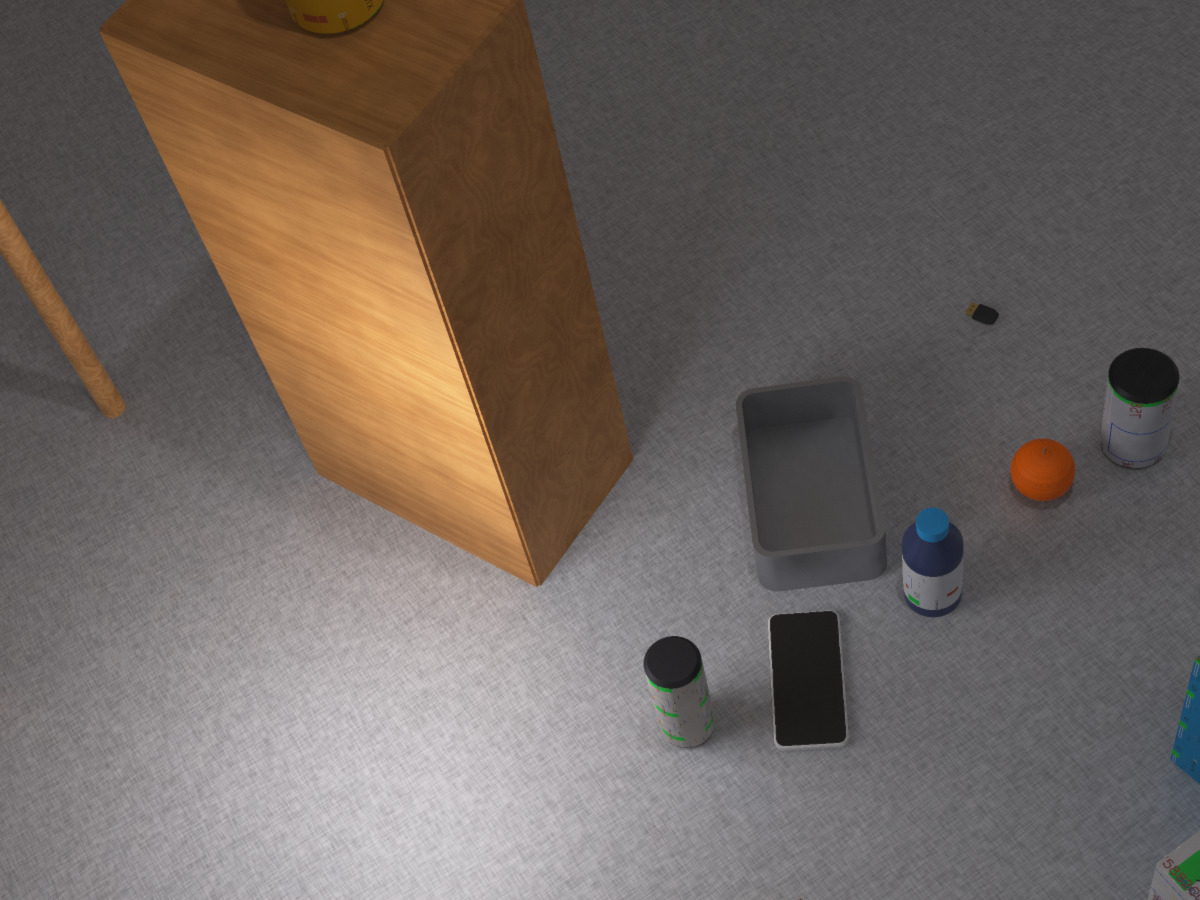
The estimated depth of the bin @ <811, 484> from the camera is 1.94 metres.
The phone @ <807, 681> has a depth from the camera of 1.81 metres.
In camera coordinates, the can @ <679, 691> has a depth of 1.70 metres.
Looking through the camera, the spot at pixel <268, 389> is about 2.12 metres away.
